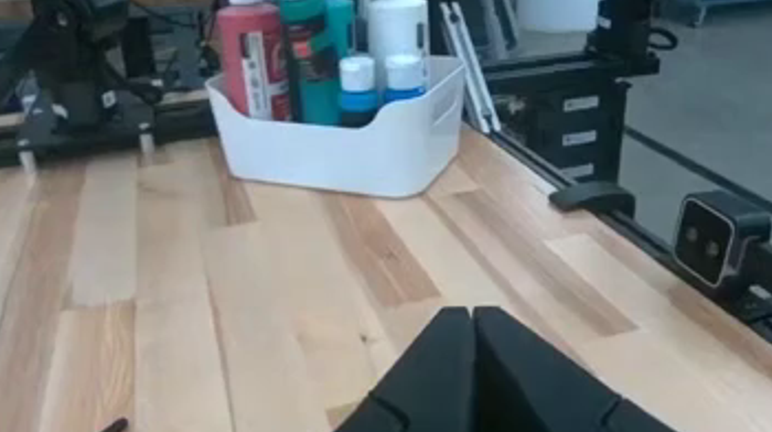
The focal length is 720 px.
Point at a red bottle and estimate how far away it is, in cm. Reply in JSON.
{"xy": [248, 20], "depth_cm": 55.4}
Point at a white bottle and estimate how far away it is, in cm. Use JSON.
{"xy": [400, 9], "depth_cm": 55.0}
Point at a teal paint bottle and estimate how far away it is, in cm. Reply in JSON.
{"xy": [303, 1], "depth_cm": 55.2}
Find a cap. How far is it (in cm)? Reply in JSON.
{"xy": [356, 67], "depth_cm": 54.7}
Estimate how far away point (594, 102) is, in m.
0.842
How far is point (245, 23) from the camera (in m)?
0.554
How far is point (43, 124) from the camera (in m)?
0.686
